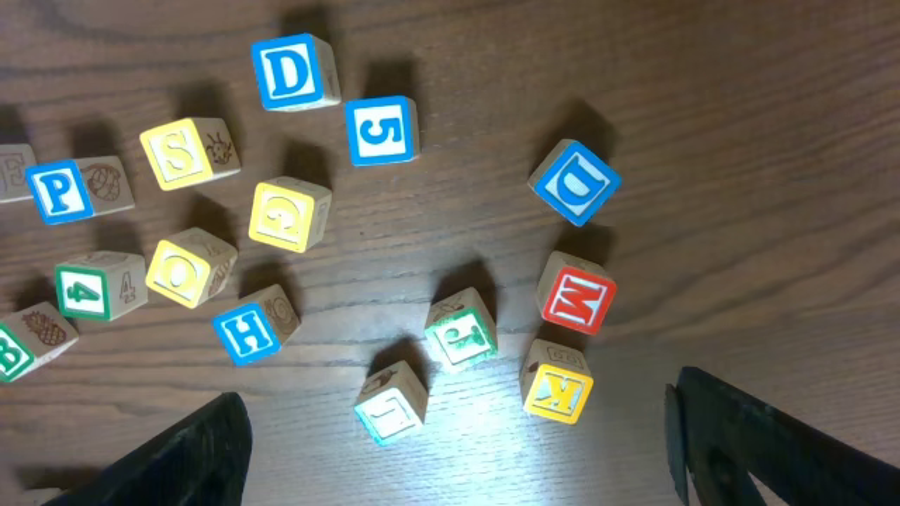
How wide is the small pale wooden cube near (391, 401) from the gripper's point of view? A rough figure will do. Answer: 0.04 m
From this vantage point, how far off is the small pale wooden cube near (391, 401)? A rough figure will do. Answer: 0.25 m
In three-dimensional space, how far apart are the small pale wooden cube near (391, 401) and the block near (573, 180)? A rough figure will do. Answer: 0.15 m
